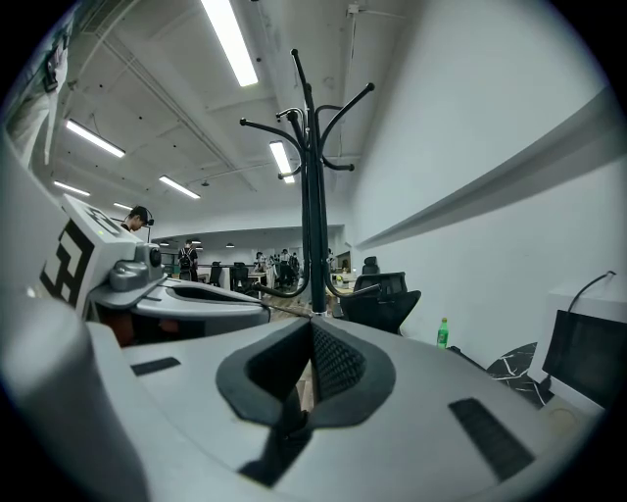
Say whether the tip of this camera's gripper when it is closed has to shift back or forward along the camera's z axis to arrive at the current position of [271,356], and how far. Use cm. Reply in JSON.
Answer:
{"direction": "back", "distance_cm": 4.4}

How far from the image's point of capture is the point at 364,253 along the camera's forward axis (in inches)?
124.63

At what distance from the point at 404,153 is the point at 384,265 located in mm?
1608

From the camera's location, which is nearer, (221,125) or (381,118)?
(381,118)

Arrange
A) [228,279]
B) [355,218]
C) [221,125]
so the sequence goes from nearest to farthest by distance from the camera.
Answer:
[221,125] < [355,218] < [228,279]

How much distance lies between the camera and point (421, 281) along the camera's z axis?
126.0cm

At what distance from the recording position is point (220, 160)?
9.191ft

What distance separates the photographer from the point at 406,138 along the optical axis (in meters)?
1.080

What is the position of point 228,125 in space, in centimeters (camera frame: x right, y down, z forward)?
(-145.6, -208.6, 192.0)

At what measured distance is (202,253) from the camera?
4638mm

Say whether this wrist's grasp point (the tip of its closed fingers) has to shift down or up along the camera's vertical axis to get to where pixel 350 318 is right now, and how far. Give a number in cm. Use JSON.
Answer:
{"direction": "down", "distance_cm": 42.4}

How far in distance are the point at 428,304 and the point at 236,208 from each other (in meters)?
4.835

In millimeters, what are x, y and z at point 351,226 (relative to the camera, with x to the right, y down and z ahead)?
(1000, -532, 3827)

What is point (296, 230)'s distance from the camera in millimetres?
4539

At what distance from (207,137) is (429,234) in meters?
3.715

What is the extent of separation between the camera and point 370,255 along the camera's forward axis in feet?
9.247

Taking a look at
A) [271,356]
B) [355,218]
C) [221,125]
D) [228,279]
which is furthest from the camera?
[228,279]

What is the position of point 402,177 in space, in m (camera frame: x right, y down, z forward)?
(0.905, -0.705, 1.300)

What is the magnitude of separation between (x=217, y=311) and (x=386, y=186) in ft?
6.687

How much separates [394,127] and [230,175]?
371.4cm

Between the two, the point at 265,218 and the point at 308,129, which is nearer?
the point at 308,129

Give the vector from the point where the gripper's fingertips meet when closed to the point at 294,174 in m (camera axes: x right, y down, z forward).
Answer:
(-0.048, -0.264, 0.295)

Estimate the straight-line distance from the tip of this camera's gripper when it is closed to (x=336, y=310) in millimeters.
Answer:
1316

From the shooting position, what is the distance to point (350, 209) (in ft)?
12.404

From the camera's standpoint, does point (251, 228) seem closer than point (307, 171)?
No

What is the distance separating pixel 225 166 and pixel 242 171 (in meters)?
0.507

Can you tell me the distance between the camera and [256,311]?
0.348 feet
